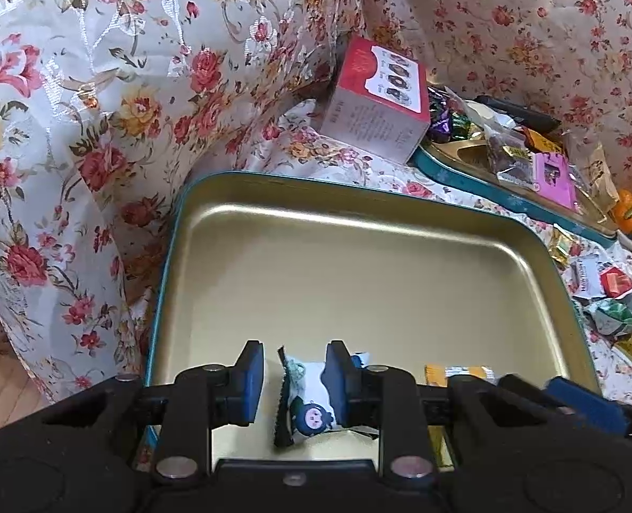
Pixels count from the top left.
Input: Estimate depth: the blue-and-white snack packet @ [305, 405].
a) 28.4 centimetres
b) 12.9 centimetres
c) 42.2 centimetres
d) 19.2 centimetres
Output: d
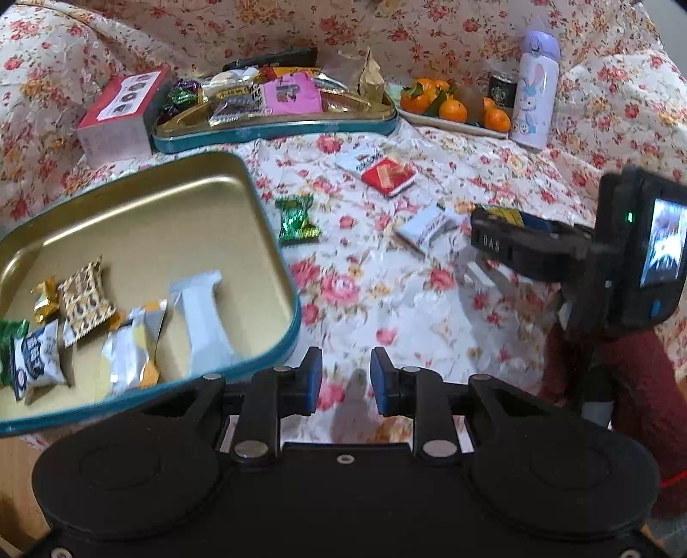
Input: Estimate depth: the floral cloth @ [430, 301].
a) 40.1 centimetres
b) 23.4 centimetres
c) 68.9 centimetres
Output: b
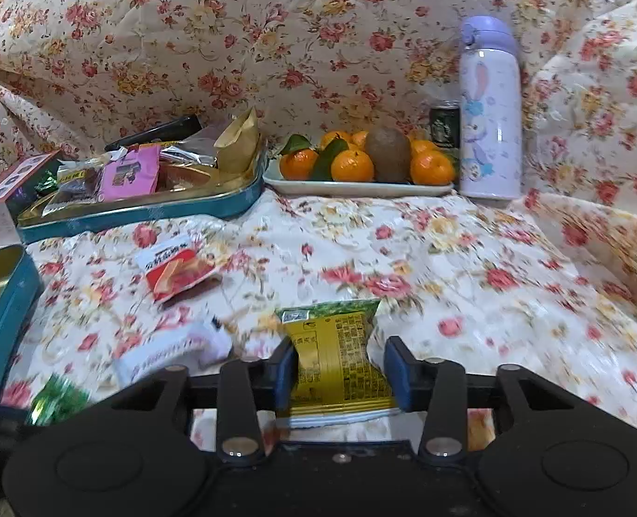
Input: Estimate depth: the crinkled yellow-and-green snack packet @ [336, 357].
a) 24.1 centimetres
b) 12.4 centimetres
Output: b
